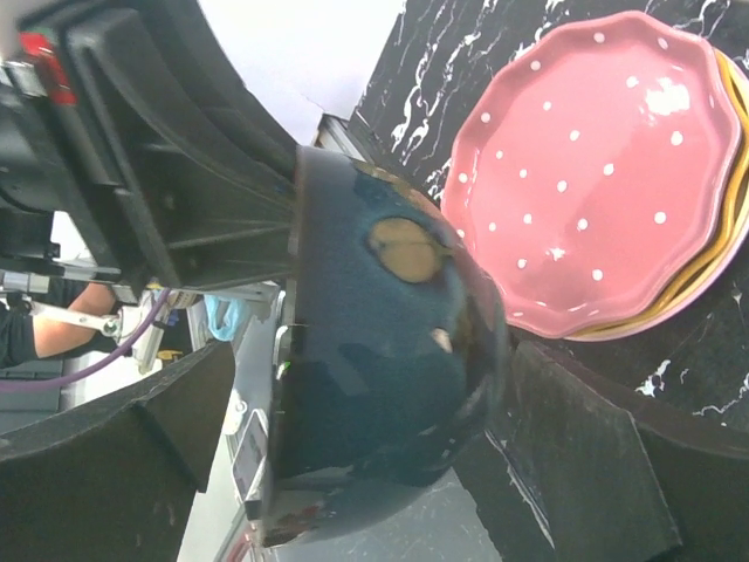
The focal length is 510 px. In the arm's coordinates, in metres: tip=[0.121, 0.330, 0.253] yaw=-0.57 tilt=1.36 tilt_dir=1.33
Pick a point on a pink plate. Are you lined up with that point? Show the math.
Pink plate: at (597, 139)
Spot straight below the gripper: (724, 389)
Offset right in the picture ≈ -0.018 m
Offset up in the picture ≈ 0.150 m
Picture right, in the arm's axes = (cos(yaw), sin(yaw)) = (cos(-0.57), sin(-0.57)) = (0.842, -0.540)
Picture up, in the arm's axes = (-sin(yaw), cos(yaw)) = (0.540, 0.842)
Move = offset right * picture right + offset up * picture up = -0.018 * (0.842, -0.540) + 0.150 * (0.540, 0.842) = (0.066, 0.136) m
Goal = tip + move = (0.121, 0.330) + (0.066, 0.136) = (0.187, 0.466) m
Distance to move = sqrt(0.066^2 + 0.136^2) = 0.151 m
Lined up (within 0.02 m)? 0.151 >= 0.02, so no
